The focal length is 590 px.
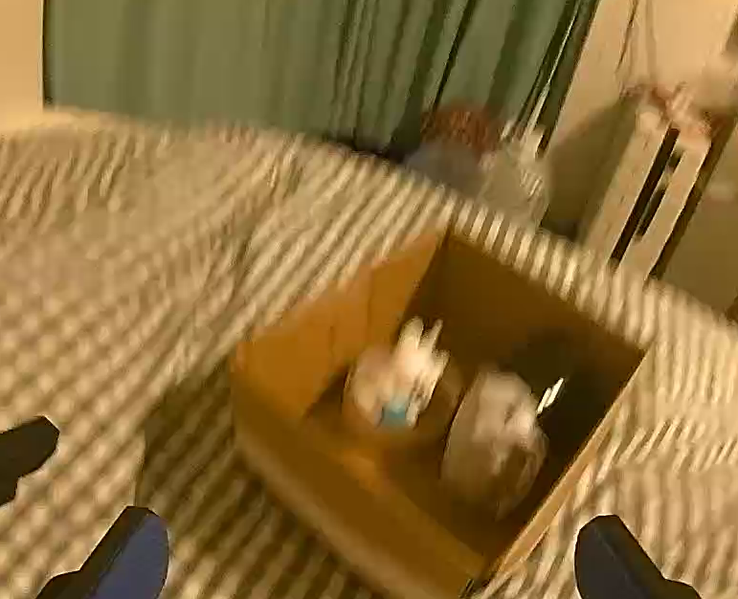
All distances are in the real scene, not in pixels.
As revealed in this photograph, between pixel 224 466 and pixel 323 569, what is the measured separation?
0.098 m

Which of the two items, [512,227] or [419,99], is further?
[419,99]

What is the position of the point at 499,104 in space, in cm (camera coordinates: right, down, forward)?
(52.0, -79.5, 226.4)

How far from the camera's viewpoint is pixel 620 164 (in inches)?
67.70

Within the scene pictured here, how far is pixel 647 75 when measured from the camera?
6.224 feet

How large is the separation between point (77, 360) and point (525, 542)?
288 millimetres

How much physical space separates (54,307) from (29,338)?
0.093ft

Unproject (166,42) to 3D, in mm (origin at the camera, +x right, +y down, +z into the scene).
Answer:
(-450, -584, 1184)

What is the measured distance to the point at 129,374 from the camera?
370mm

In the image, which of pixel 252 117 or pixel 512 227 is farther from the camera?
pixel 252 117

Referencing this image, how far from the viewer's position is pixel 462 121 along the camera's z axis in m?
2.206

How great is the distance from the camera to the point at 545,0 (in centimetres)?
196.6

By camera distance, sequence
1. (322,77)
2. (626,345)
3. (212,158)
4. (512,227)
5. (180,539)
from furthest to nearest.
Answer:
(322,77) → (512,227) → (212,158) → (626,345) → (180,539)

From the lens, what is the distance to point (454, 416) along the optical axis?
400mm

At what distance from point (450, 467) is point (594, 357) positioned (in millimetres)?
129

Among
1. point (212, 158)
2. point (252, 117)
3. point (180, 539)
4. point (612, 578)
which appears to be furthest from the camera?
point (252, 117)

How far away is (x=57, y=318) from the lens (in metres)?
0.344

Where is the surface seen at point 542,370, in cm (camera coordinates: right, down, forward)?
(11.9, 4.8, 39.2)

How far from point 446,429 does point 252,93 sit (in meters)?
1.482

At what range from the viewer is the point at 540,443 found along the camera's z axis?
0.338m

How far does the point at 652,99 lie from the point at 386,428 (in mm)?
1852

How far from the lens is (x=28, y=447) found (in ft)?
0.490

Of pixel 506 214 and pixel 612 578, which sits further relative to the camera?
pixel 506 214
